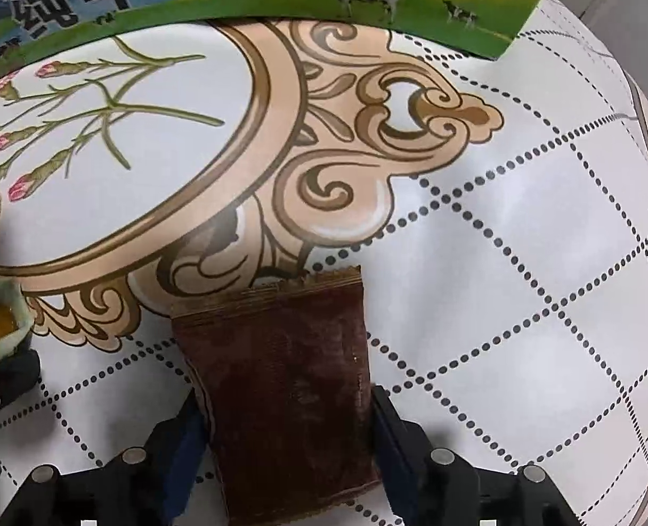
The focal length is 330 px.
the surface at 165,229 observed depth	102 millimetres
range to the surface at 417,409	103 millimetres
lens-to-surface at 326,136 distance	113 millimetres
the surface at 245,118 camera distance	110 millimetres
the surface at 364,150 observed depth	114 millimetres
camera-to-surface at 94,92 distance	102 millimetres
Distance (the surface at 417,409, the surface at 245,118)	120 millimetres
